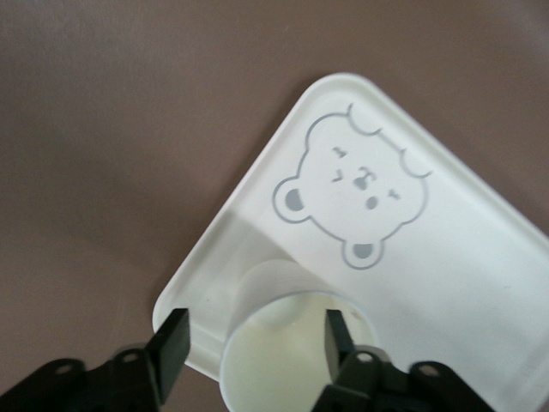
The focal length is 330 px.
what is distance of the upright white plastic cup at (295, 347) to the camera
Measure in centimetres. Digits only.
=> 22.0
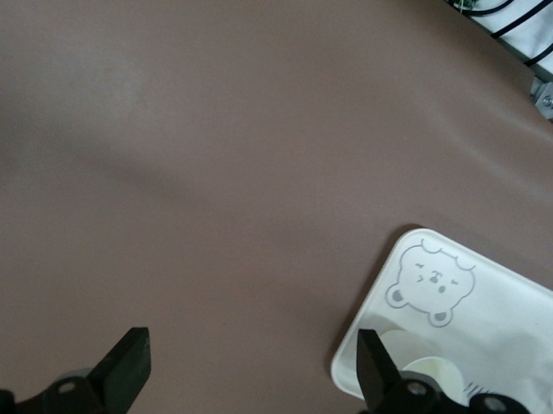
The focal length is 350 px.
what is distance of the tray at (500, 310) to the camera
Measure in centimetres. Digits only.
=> 43.6
